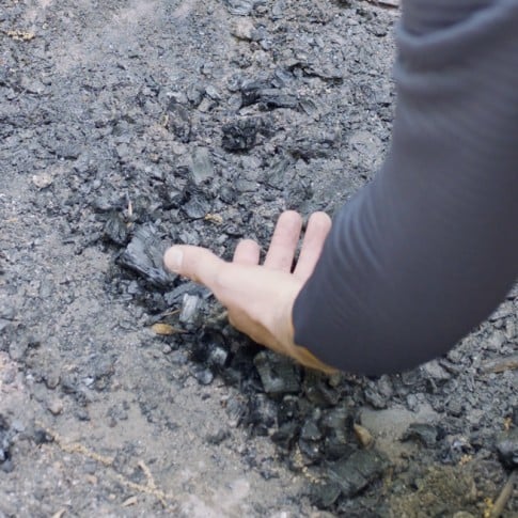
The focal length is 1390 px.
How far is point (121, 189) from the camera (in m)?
1.496
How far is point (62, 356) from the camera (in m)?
1.367
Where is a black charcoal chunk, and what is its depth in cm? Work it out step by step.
Location: (146, 257)
Edge pixels: (135, 231), (162, 287)
Apparent span = sqrt((162 - 135)**2 + (287 - 231)**2) = 62 px
Actual span ~ 6.5 cm
Depth = focal length * actual span / apparent span = 1390 * 6.5 / 62 = 145.7 cm
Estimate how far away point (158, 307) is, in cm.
141.5
